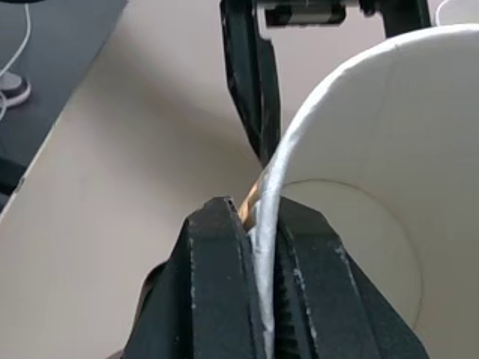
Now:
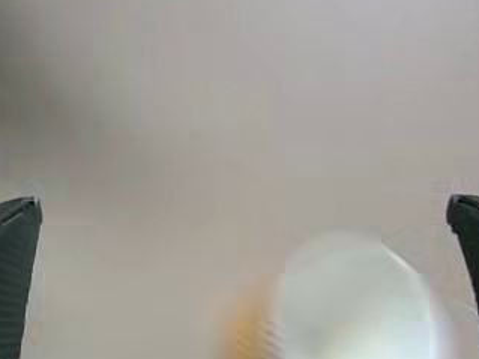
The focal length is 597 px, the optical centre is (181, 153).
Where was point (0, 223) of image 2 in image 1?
on the gripper
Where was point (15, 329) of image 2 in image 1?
on the gripper
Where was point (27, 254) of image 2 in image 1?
on the gripper
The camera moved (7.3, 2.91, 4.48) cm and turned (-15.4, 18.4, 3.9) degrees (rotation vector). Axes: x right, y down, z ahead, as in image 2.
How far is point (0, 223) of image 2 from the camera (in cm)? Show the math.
In image 1: it moves with the camera, so can't triangulate
Depth by eye ~ 8.5 cm
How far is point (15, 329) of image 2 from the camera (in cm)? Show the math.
In image 1: it moves with the camera, so can't triangulate
Depth by eye ~ 8.9 cm
